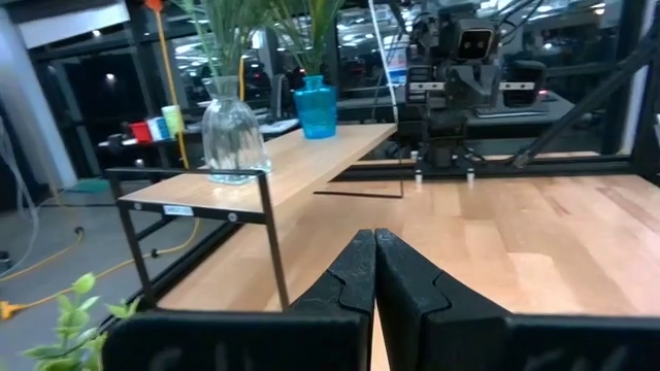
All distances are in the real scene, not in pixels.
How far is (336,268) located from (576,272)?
0.426 m

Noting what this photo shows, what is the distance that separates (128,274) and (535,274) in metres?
2.497

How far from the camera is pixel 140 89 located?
363.6 centimetres

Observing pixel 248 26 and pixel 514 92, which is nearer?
pixel 248 26

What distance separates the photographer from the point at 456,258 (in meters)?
0.444

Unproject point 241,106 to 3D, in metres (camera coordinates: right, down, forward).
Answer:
(-0.099, -0.090, 0.362)

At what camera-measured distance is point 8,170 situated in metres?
3.516

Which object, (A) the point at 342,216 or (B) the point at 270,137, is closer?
(A) the point at 342,216

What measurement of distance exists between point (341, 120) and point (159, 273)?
0.864 m

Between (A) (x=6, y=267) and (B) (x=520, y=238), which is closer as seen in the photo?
(B) (x=520, y=238)

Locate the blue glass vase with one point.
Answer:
[314,105]

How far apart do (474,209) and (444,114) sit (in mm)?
219

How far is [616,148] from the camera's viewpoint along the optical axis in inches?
26.99

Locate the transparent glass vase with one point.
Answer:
[234, 139]

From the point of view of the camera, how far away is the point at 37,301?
2.053m

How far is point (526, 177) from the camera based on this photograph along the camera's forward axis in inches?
27.14

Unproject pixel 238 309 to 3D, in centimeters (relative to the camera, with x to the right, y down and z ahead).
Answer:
(-11.1, 14.2, 39.3)

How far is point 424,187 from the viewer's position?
709 mm

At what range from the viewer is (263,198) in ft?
0.891
